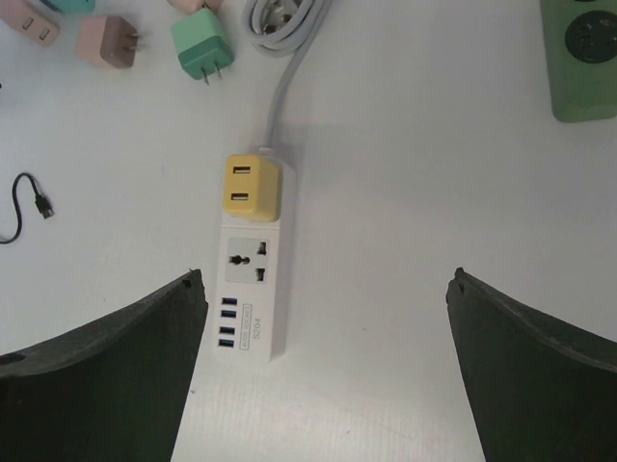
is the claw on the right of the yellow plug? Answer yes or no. Yes
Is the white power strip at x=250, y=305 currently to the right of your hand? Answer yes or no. No
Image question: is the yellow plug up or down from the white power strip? Up
